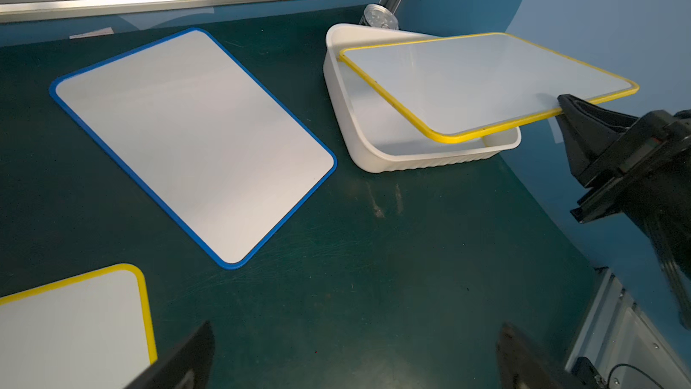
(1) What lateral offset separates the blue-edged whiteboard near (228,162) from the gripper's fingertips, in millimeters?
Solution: left by 158
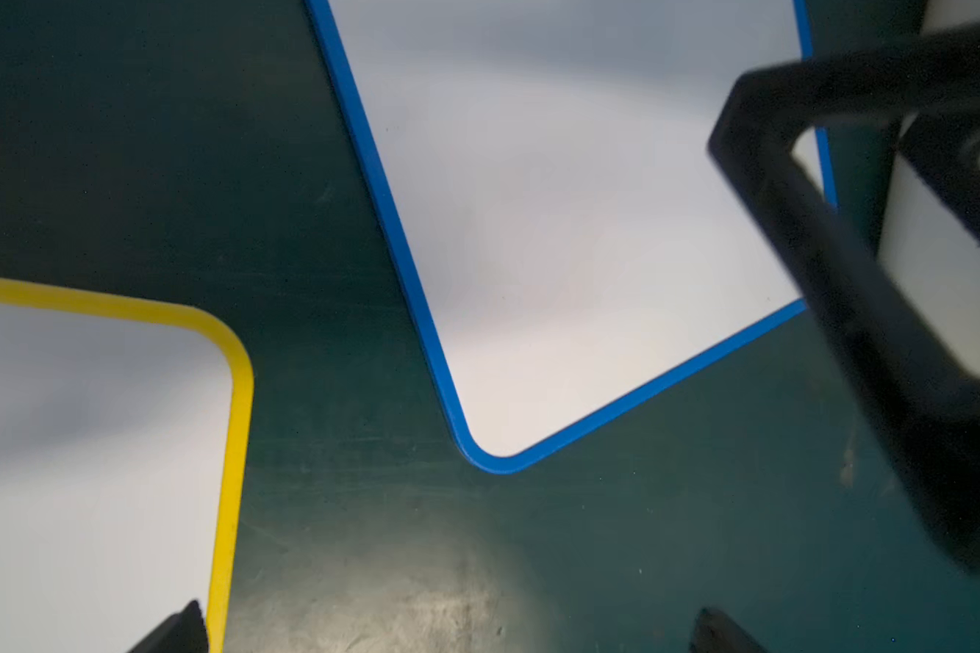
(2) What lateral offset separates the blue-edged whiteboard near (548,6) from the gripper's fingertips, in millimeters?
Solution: right by 36
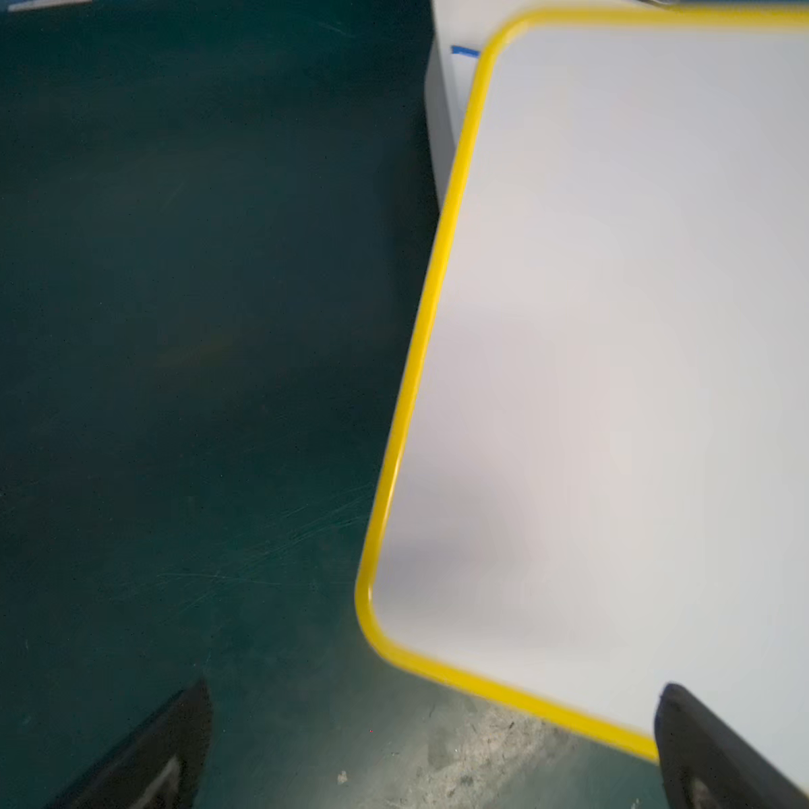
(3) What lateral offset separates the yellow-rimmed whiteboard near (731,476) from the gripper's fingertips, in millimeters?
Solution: right by 100
